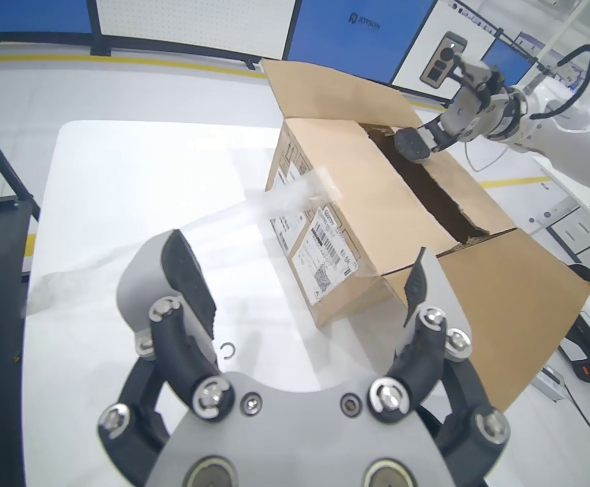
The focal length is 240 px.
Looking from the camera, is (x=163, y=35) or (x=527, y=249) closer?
(x=527, y=249)

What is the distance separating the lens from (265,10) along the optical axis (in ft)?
5.822

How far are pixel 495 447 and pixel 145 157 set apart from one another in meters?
0.513

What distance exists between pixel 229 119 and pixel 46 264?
1.634 metres

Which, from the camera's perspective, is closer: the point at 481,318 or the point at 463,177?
the point at 481,318

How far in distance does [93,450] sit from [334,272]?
0.920 ft

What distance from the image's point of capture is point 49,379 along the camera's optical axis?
0.219 metres

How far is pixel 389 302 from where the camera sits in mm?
382

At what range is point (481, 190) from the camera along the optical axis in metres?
0.351

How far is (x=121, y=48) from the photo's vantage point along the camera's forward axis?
1.699 metres

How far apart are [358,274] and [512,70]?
4776mm

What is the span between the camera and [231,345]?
28.6cm

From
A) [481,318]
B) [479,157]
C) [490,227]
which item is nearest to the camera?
[481,318]

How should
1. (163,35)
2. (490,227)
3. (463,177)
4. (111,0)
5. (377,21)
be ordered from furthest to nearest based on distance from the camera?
(377,21) → (163,35) → (111,0) → (463,177) → (490,227)

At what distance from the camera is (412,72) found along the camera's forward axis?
268.6 cm

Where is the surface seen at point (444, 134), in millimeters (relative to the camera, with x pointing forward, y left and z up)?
(304, -202, 147)

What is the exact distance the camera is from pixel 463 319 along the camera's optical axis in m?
0.087

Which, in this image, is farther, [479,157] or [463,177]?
[479,157]

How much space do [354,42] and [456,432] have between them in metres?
3.024

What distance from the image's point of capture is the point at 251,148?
1.640 ft

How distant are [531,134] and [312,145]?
0.305 m

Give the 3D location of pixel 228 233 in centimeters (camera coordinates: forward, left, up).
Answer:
(37.4, 10.4, 1.6)

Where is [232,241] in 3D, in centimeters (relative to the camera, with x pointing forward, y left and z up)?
(36.9, 9.6, 0.3)
